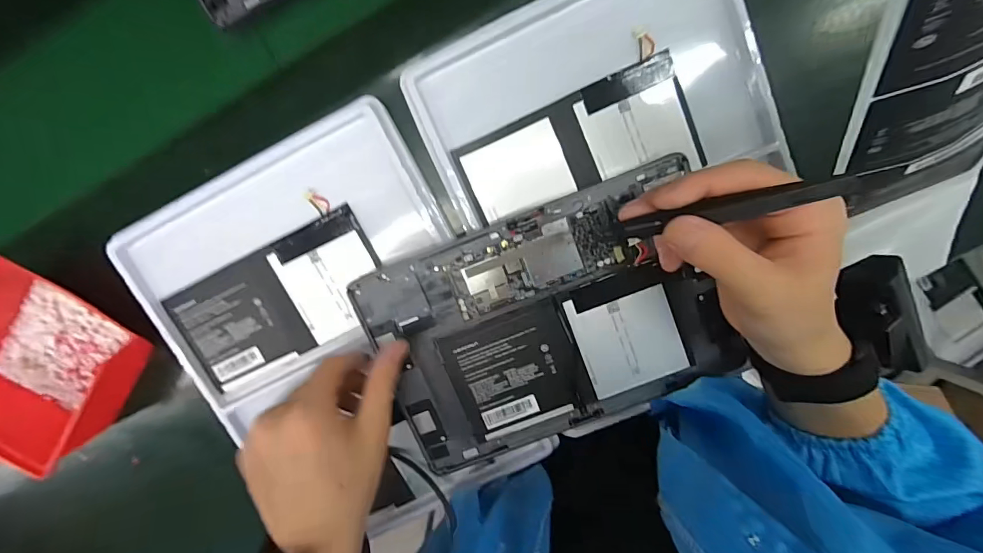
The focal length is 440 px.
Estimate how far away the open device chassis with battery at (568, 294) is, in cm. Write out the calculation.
Opposite edges: (349, 302), (691, 169)
Real size parallel to the image plane: about 27.1 cm
Size in the image = sqrt((691 - 349)^2 + (302 - 169)^2) = 367 px
Depth = focal length * real size / size in the image = 440 * 27.1 / 367 = 32.5 cm
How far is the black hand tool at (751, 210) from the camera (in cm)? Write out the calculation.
Opposite edges: (618, 228), (858, 185)
Real size parallel to the image plane: about 11.8 cm
Size in the image = sqrt((858 - 618)^2 + (228 - 185)^2) = 244 px
Depth = focal length * real size / size in the image = 440 * 11.8 / 244 = 21.3 cm
